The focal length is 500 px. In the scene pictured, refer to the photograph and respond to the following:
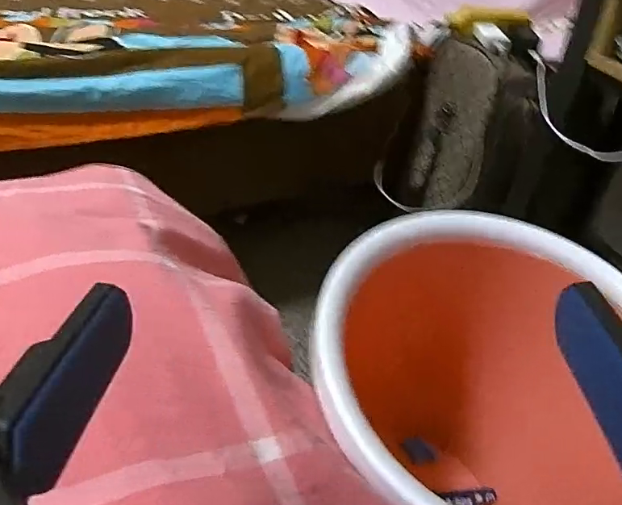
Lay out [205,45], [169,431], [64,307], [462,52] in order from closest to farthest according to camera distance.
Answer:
[169,431] → [64,307] → [205,45] → [462,52]

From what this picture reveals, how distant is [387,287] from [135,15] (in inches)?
35.19

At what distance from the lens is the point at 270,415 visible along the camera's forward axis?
0.600 ft

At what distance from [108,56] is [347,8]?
2.628 ft

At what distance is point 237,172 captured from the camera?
75.7 cm

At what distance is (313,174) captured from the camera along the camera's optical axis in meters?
0.838

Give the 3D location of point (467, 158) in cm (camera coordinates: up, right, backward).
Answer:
(15.6, 26.8, -80.9)

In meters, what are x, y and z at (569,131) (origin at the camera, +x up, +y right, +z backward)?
(0.169, 0.389, -0.658)

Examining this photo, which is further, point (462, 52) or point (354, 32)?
point (354, 32)

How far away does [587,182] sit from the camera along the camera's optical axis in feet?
2.997

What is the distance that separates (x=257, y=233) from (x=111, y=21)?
0.509 m

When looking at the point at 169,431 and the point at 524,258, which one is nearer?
the point at 169,431

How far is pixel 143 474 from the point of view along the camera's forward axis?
0.146m

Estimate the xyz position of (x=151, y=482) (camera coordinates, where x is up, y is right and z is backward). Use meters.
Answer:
(-0.078, -0.052, -0.145)

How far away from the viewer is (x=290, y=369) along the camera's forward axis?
255mm

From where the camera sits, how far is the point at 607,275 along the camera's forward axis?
34.8 centimetres

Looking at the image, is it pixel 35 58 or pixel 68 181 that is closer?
pixel 68 181

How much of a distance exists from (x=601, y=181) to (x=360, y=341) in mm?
848

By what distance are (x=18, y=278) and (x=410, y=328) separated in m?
0.300

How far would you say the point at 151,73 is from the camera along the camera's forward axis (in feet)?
2.023

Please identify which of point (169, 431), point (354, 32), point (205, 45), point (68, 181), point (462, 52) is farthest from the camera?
point (354, 32)

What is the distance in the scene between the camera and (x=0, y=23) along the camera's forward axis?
0.733 meters

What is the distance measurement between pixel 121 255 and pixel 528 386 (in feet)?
1.162
